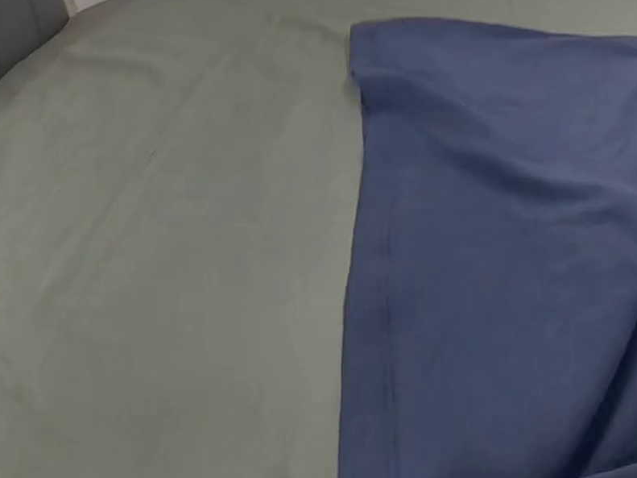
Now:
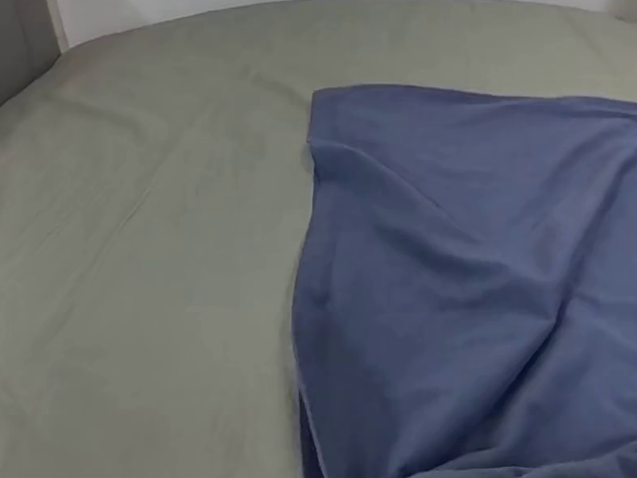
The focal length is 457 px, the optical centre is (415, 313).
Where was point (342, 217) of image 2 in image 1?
[400, 148]
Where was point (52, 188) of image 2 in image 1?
[61, 139]
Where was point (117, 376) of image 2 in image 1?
[135, 337]
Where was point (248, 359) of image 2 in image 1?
[300, 311]
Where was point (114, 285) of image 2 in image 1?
[131, 233]
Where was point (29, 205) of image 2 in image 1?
[35, 160]
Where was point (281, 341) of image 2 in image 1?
[340, 288]
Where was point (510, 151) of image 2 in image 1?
[575, 86]
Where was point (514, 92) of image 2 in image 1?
[566, 30]
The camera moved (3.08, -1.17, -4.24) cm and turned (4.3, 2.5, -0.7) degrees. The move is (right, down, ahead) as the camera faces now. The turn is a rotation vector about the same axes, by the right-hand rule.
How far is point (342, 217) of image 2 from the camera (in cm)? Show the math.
Match in image 1: (400, 148)
Lens distortion: too large to triangulate
Estimated depth ≈ 30.5 cm
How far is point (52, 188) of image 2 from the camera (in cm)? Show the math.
Match in image 1: (61, 139)
Lens distortion: too large to triangulate
Estimated depth ≈ 34.4 cm
